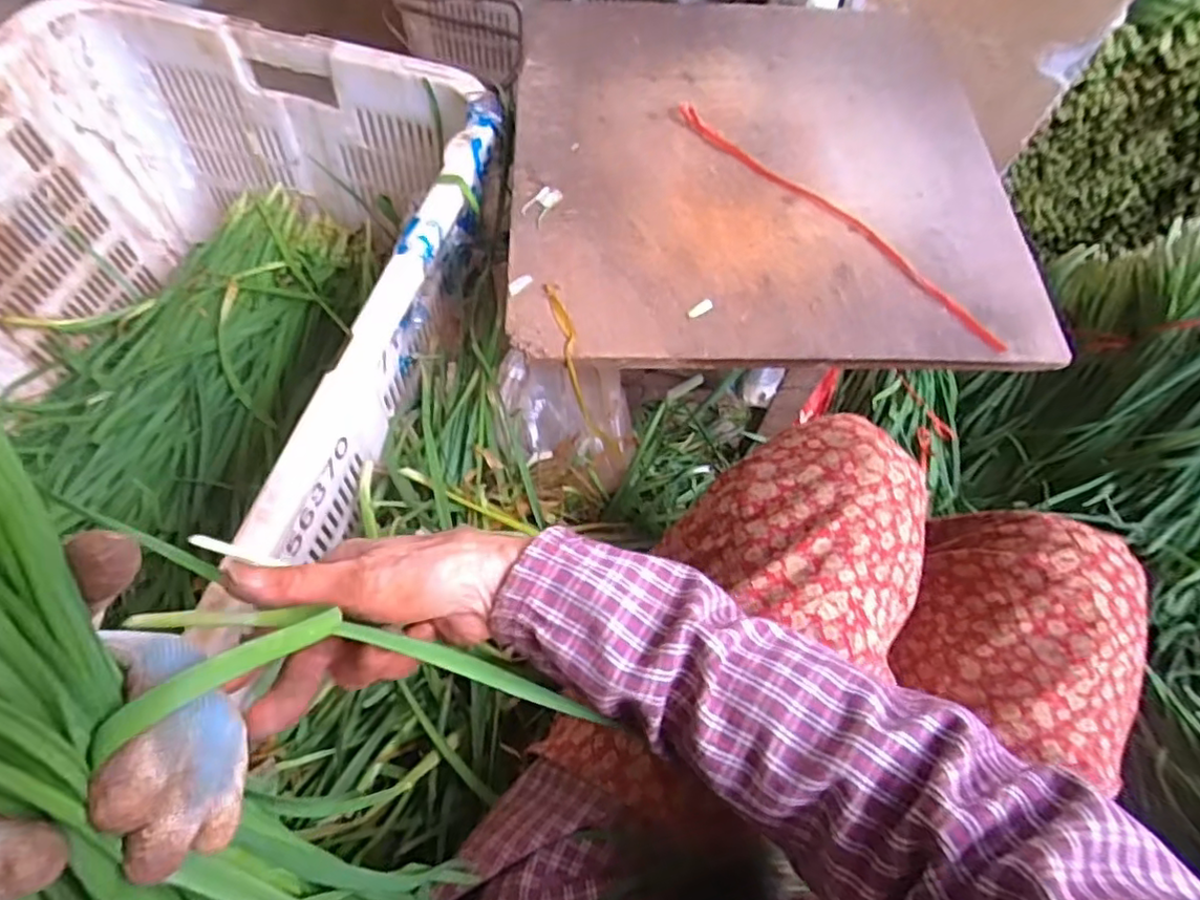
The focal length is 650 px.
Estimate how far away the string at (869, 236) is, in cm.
53.5
